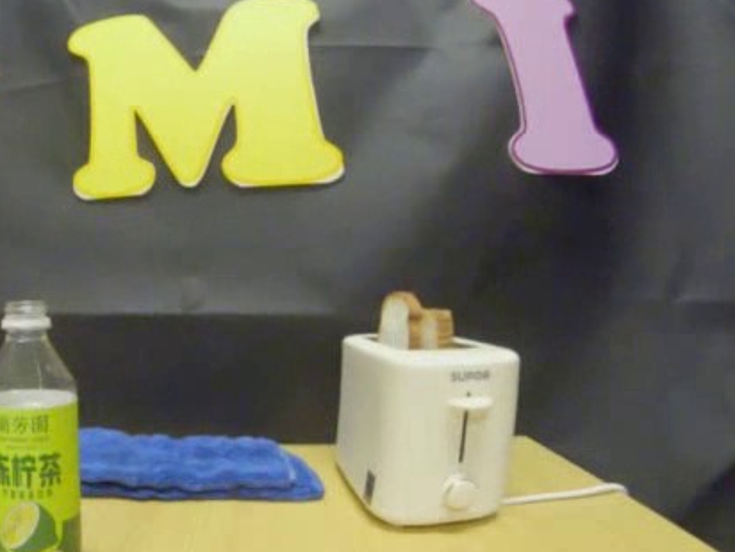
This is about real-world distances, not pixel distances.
| line length point (314,117) to point (227,518) | 0.541 m. |
| point (288,38) camera depth | 0.720 m. |
| farther one between point (227,518) and point (314,117) | Point (314,117). |
| point (145,11) distance from viewpoint | 0.712 m. |
| distance from camera to point (90,267) | 0.676 m. |
